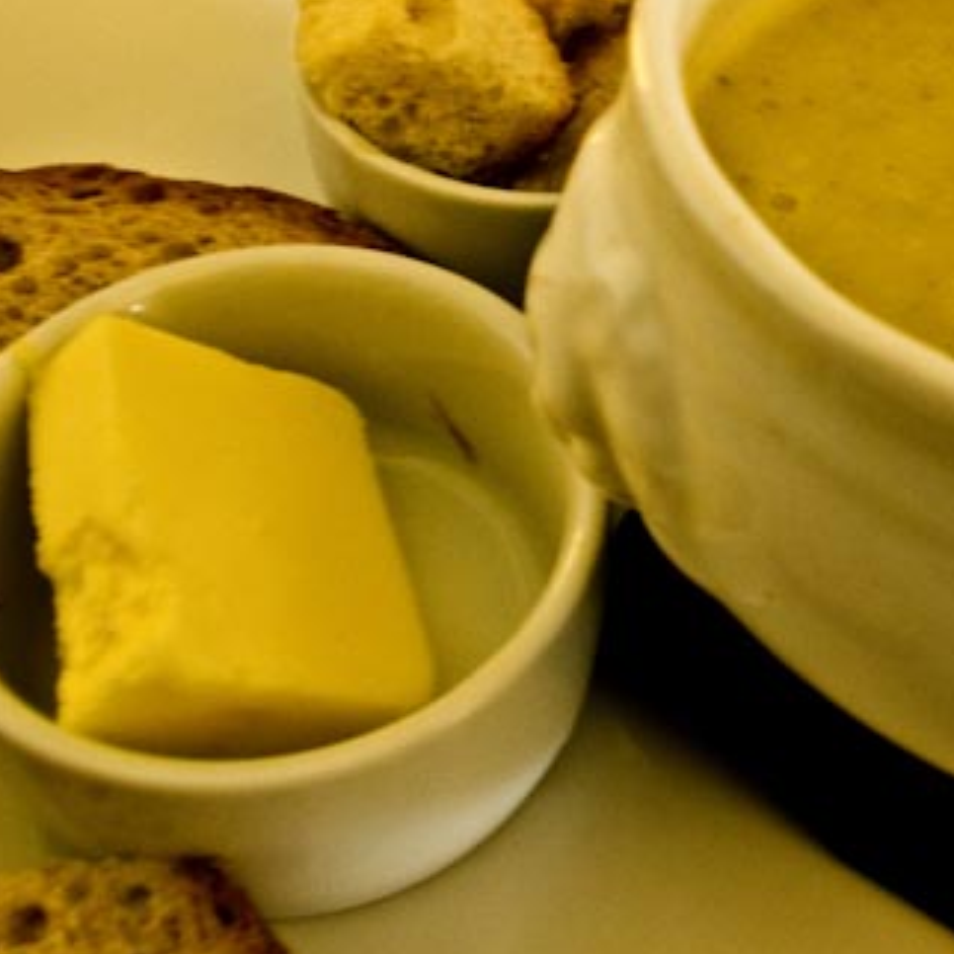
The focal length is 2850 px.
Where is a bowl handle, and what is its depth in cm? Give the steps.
Location: (602, 327)
Edges: (591, 131), (620, 502)
Size in the image = √((620 − 591)² + (502 − 131)²) = 372 px
Actual size ≈ 3.3 cm
Depth = focal length × actual size ÷ size in the image = 2850 × 3.3 ÷ 372 = 25.3 cm
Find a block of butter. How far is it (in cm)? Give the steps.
Location: (214, 552)
Edges: (78, 333), (333, 739)
Size in the image = √((333 − 78)² + (739 − 333)²) = 479 px
Actual size ≈ 5.0 cm
Depth = focal length × actual size ÷ size in the image = 2850 × 5.0 ÷ 479 = 29.7 cm
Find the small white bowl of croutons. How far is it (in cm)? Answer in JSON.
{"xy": [466, 69], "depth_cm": 36.7}
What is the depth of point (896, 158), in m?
0.270
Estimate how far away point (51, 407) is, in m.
0.306
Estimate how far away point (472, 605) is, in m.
0.319
